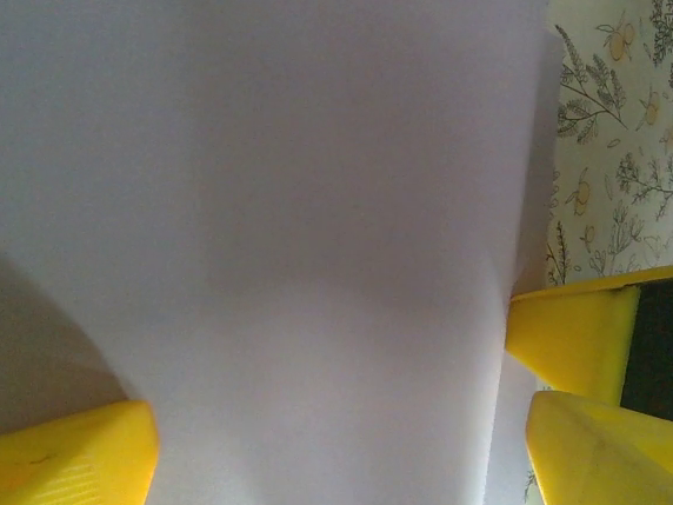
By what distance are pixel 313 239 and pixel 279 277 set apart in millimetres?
13

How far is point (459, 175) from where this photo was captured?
0.141m

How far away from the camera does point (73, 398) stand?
0.281 ft

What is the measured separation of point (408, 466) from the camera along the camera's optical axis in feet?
0.492

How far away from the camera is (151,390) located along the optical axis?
95 mm

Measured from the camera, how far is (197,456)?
0.341 feet

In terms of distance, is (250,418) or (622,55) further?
(622,55)

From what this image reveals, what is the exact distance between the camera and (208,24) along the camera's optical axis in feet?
0.294

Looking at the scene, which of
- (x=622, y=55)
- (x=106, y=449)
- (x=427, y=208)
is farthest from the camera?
(x=622, y=55)

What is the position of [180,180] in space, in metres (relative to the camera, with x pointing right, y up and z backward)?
(-0.031, 0.014, -0.092)

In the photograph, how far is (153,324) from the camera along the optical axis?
0.305ft

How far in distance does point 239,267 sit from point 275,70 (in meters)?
0.044

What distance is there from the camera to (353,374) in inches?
5.09

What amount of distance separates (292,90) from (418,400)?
0.102 m

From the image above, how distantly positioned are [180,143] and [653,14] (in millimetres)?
217

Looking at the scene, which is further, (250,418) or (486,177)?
(486,177)

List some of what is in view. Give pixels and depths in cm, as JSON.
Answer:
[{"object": "paper", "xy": [257, 203], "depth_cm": 10.3}]

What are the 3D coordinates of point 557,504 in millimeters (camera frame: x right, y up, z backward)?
(40, -46, -84)
